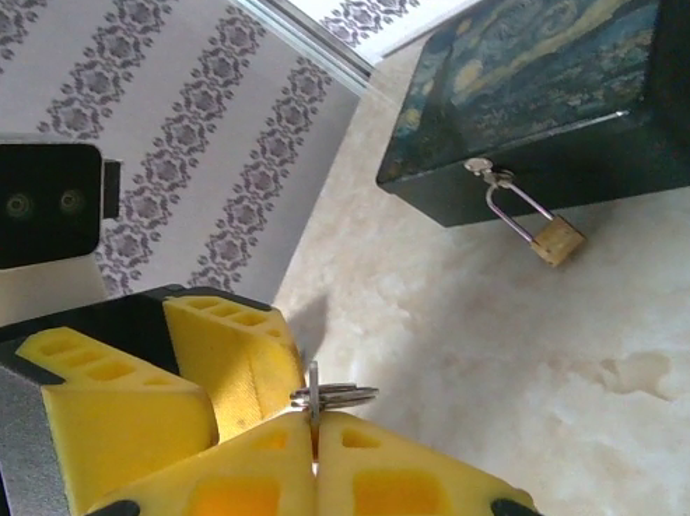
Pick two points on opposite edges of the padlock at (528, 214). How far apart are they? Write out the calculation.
Real span ≈ 7.3 cm
Endpoints: (494, 182), (570, 254)
Apparent span = sqrt((570 - 494)^2 + (254 - 182)^2) = 105 px
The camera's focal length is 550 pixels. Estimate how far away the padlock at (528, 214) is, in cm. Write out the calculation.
Depth = focal length * real span / apparent span = 550 * 7.3 / 105 = 38.2 cm
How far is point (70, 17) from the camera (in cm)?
74.3
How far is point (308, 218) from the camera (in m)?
0.887
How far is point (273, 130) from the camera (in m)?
0.872
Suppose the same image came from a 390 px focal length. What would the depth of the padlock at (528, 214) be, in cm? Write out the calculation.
Depth = focal length * real span / apparent span = 390 * 7.3 / 105 = 27.1 cm
